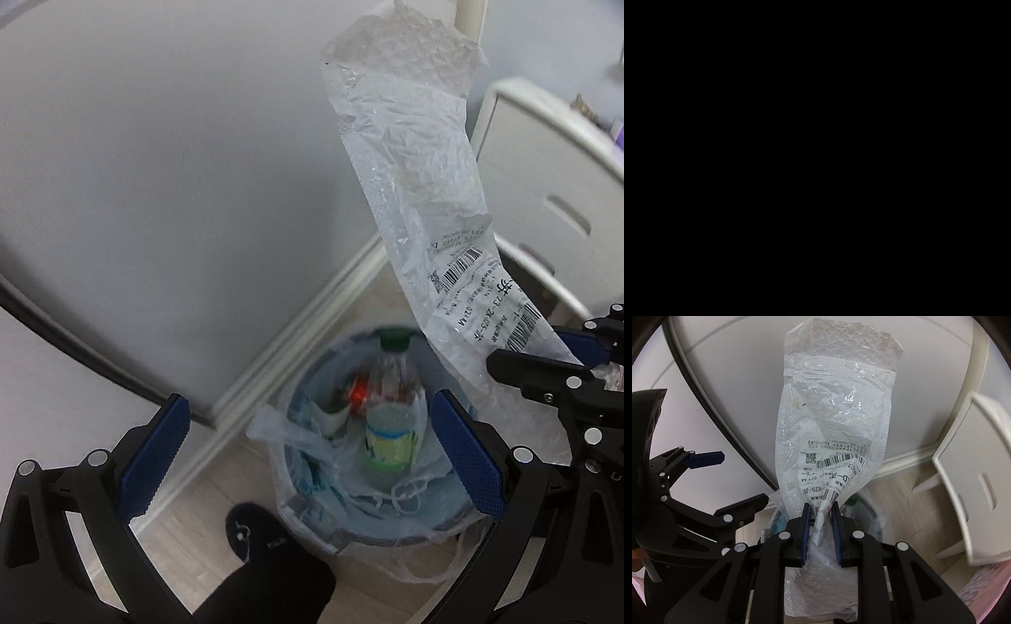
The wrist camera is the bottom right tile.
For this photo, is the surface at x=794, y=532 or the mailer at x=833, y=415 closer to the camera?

surface at x=794, y=532

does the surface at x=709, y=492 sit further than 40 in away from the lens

nope

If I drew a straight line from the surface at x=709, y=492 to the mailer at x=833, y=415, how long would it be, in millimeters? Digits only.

596

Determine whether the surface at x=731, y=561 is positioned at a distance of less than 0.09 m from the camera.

yep

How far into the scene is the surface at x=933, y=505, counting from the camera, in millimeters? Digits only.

515

